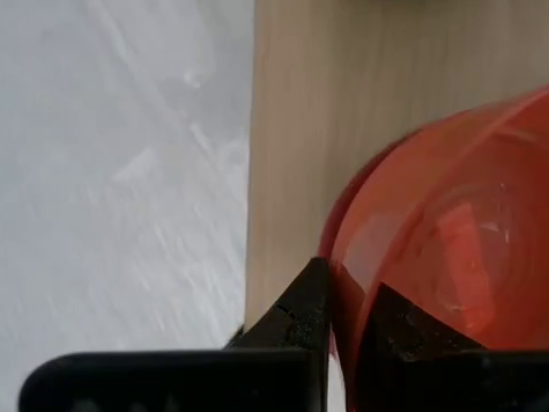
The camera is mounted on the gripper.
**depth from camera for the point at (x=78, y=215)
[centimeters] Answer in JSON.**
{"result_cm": 28.5}

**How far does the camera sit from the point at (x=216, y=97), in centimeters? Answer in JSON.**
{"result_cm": 25.7}

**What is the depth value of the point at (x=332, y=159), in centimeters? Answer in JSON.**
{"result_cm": 19.6}

